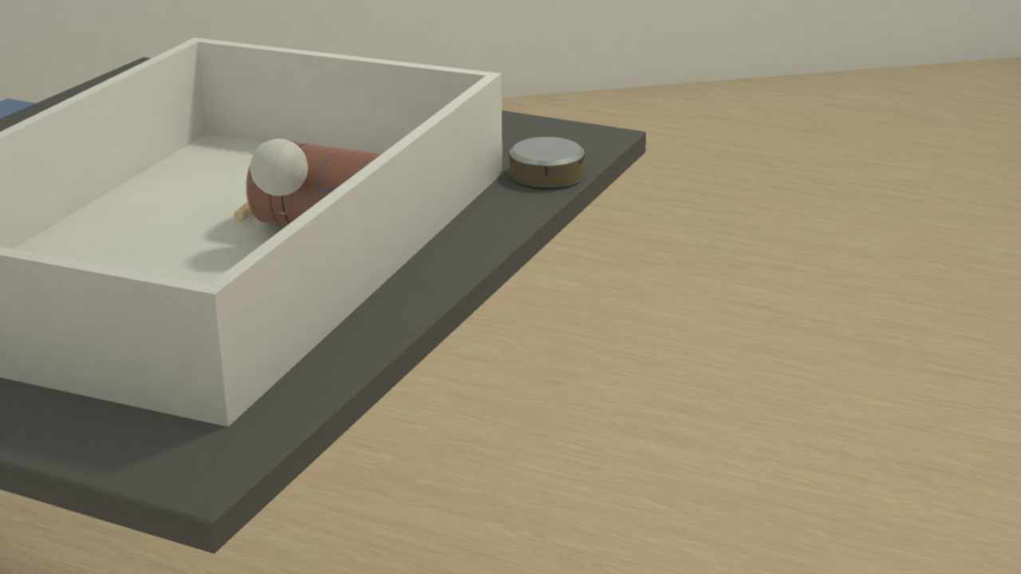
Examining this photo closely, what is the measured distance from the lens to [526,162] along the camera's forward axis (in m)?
1.64

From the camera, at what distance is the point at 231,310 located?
116.7 centimetres

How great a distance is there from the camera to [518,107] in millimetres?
4496

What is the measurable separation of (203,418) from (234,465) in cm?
7.6

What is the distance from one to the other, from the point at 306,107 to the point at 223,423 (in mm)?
636

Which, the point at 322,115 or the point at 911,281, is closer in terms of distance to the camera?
the point at 322,115

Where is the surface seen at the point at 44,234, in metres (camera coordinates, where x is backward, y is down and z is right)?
(-1.533, -0.055, -0.487)

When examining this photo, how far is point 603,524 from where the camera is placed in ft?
8.26

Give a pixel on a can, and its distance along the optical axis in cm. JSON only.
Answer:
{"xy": [546, 163], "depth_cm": 163.0}

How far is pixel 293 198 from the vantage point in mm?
1490

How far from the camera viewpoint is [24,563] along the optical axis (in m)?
2.42

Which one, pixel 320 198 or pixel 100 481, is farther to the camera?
pixel 320 198

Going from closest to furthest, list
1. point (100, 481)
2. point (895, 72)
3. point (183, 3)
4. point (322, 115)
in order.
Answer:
point (100, 481) < point (322, 115) < point (183, 3) < point (895, 72)

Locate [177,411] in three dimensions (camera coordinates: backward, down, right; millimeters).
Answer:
(-1205, 103, -274)

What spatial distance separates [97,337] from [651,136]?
3178mm

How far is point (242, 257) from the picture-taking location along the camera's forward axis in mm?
1480

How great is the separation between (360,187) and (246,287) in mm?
204

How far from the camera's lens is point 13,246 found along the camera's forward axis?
4.921ft
